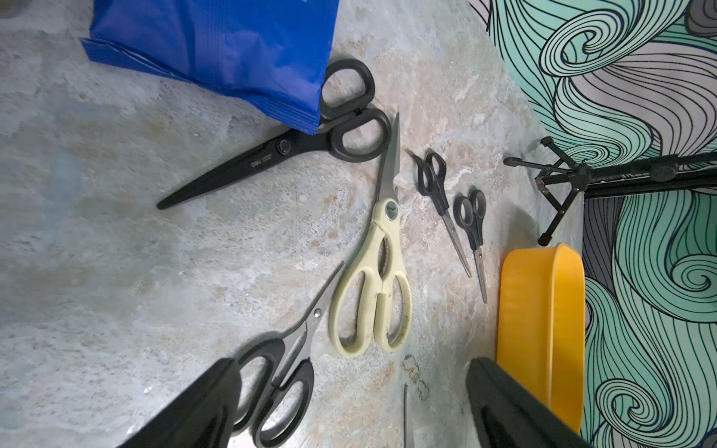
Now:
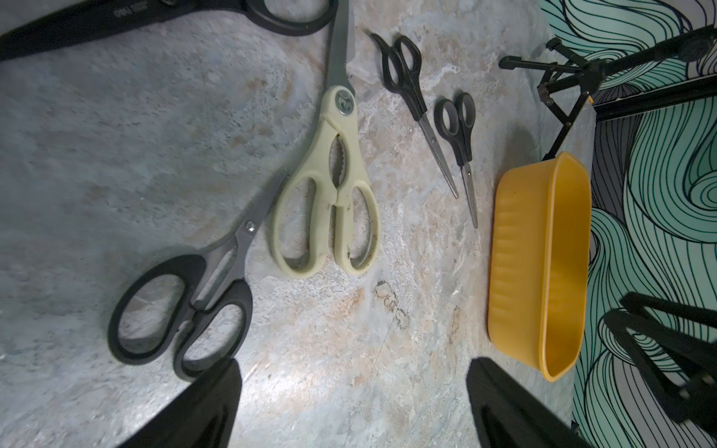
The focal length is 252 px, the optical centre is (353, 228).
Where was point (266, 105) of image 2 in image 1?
[335, 214]
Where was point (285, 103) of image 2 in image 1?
[347, 212]
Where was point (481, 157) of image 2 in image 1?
[489, 240]
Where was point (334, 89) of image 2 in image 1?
[384, 201]
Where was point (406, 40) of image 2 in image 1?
[435, 154]
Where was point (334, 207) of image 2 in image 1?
[378, 294]
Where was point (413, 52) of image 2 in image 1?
[440, 162]
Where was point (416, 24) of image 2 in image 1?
[442, 139]
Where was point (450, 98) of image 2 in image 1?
[466, 194]
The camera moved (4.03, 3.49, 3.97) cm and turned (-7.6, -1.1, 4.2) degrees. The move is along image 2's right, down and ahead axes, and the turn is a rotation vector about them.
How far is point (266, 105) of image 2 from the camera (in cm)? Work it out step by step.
In image 1: (335, 214)
Lens distortion: small, but non-square pixels can throw off triangulation
Depth: about 15.0 cm
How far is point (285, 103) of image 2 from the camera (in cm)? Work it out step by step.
In image 1: (347, 212)
Lens distortion: small, but non-square pixels can throw off triangulation
Depth: about 15.7 cm
